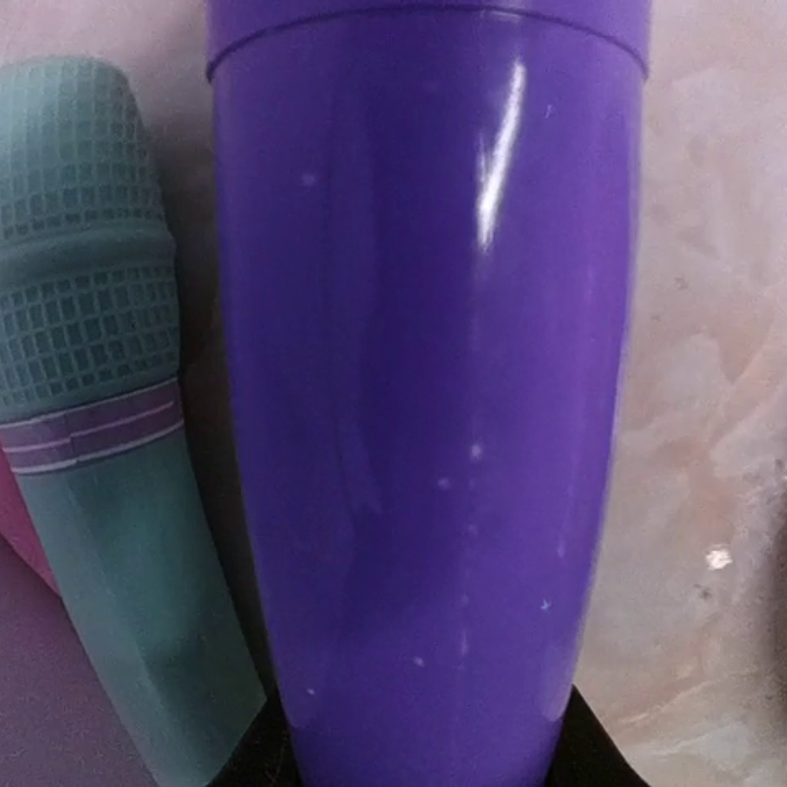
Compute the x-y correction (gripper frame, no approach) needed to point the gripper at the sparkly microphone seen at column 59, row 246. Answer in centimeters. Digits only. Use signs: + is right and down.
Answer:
-5.5, -7.4
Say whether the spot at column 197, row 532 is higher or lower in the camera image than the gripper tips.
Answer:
higher
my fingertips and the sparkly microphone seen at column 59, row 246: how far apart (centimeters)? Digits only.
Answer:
9.4
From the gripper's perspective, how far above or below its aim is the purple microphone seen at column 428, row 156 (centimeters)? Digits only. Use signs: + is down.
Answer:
-8.5
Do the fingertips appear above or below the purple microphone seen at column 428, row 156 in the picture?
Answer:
below
